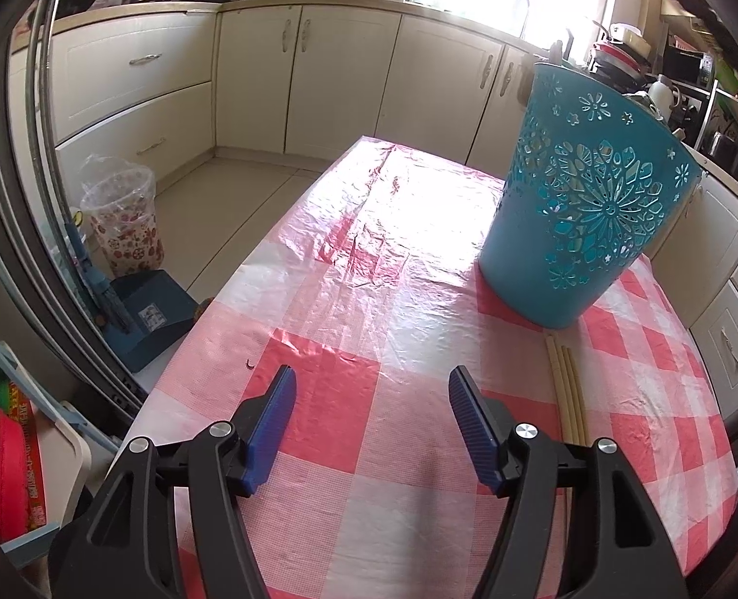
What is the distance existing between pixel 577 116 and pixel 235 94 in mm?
1336

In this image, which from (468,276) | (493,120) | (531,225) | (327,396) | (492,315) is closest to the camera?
(327,396)

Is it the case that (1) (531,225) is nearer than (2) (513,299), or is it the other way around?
(1) (531,225)

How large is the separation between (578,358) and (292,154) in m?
1.28

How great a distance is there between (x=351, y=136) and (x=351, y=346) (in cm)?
112.5

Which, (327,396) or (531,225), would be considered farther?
(531,225)

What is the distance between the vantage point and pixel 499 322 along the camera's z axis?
0.597ft

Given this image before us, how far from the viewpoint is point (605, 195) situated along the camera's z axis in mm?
112

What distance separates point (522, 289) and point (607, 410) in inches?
4.32

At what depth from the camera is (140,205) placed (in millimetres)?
531

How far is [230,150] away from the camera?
3.802ft

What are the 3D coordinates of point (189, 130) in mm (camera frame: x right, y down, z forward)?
(-746, -697, 921)

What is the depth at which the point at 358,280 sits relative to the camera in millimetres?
180

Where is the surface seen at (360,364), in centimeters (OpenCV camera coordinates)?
(-0.4, 3.1, 14.0)

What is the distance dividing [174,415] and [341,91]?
3.826 ft

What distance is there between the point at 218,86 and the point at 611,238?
1.43 m

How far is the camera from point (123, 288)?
1.926 feet

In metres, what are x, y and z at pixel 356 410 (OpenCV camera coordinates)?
(-0.006, 0.048, 0.124)

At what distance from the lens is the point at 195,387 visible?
0.11 metres

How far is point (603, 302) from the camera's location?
23.0 cm

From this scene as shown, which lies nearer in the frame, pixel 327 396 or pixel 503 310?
pixel 327 396

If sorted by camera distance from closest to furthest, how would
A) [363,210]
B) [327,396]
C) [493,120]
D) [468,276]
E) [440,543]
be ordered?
[440,543] < [327,396] < [468,276] < [363,210] < [493,120]

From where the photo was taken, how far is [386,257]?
200mm
